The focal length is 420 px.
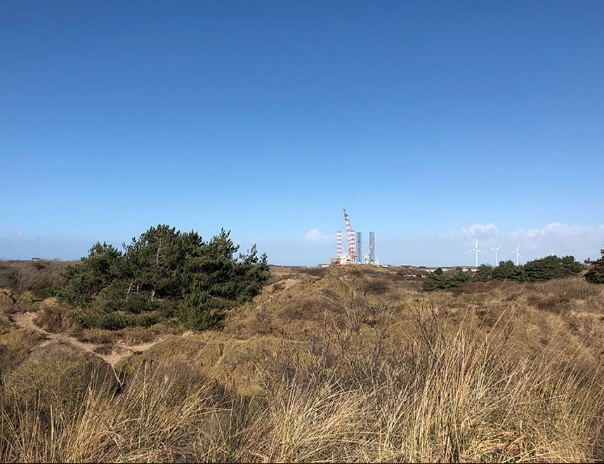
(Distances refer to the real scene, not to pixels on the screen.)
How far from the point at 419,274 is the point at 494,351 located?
60.1 m

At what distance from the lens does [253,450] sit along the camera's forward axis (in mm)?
3000

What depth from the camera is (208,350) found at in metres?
18.4

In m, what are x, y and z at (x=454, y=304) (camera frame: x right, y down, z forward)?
(8.49, 4.04, 23.50)

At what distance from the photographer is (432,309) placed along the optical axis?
185 inches

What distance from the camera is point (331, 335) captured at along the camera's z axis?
6961 millimetres

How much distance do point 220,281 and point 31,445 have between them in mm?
25197

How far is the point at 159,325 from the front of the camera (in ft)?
78.7

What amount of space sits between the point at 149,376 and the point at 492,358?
17.8 feet

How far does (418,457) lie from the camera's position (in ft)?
8.81

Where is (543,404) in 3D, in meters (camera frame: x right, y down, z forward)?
(2.12, 1.51, 3.71)

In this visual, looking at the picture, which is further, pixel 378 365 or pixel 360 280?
pixel 360 280

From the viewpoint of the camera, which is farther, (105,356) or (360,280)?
(360,280)

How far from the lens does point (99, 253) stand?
2659cm

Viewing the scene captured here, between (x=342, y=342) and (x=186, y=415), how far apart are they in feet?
8.46

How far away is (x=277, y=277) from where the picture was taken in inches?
1800

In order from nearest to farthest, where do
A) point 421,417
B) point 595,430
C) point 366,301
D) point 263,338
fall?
1. point 421,417
2. point 595,430
3. point 263,338
4. point 366,301

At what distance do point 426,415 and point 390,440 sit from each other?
310mm

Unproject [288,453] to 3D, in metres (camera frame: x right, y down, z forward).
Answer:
(-0.09, 1.50, 2.87)

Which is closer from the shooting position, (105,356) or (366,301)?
(105,356)

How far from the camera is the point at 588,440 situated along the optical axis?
3.11 metres

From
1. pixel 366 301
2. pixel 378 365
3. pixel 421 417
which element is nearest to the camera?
pixel 421 417

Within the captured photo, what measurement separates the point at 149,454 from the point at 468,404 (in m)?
2.33
